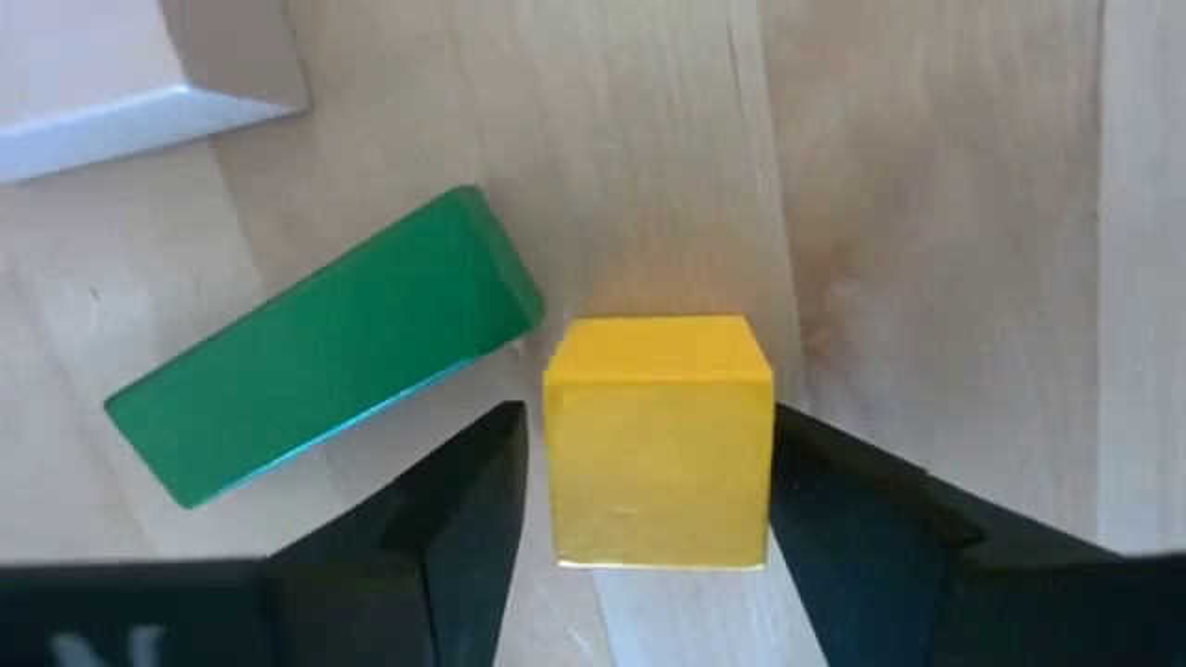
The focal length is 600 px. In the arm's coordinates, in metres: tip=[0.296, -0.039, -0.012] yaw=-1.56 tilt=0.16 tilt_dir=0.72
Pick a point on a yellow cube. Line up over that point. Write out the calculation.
Yellow cube: pixel (658, 436)
Going straight down, the gripper lands at: (648, 430)
Offset right in the picture ≈ 0.002 m
Offset up in the picture ≈ 0.012 m
Picture right, in the arm's axes = (cos(yaw), sin(yaw)) = (cos(-1.56), sin(-1.56)) = (0.011, -1.000)
Picture up, in the arm's axes = (-sin(yaw), cos(yaw)) = (1.000, 0.011)
Move = offset right × picture right + offset up × picture up = 0.002 × (0.011, -1.000) + 0.012 × (1.000, 0.011) = (0.012, -0.002) m
Goal = tip + move = (0.296, -0.039) + (0.012, -0.002) = (0.308, -0.041) m
Length of the move = √(0.012² + (-0.002)²) = 0.012 m
Lined up to begin with (within 0.02 m)? 0.012 < 0.02, so yes
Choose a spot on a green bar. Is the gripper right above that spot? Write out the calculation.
Green bar: pixel (325, 397)
Going straight down, the gripper lands at: (648, 430)
Offset right in the picture ≈ -0.053 m
Offset up in the picture ≈ 0.010 m
Picture right, in the arm's axes = (cos(yaw), sin(yaw)) = (cos(-1.56), sin(-1.56)) = (0.011, -1.000)
Picture up, in the arm's axes = (-sin(yaw), cos(yaw)) = (1.000, 0.011)
Move = offset right × picture right + offset up × picture up = -0.053 × (0.011, -1.000) + 0.010 × (1.000, 0.011) = (0.009, 0.053) m
Goal = tip + move = (0.296, -0.039) + (0.009, 0.053) = (0.305, 0.014) m
Length of the move = √(0.009² + 0.053²) = 0.054 m
Lined up (within 0.02 m)? 0.054 ≥ 0.02, so no
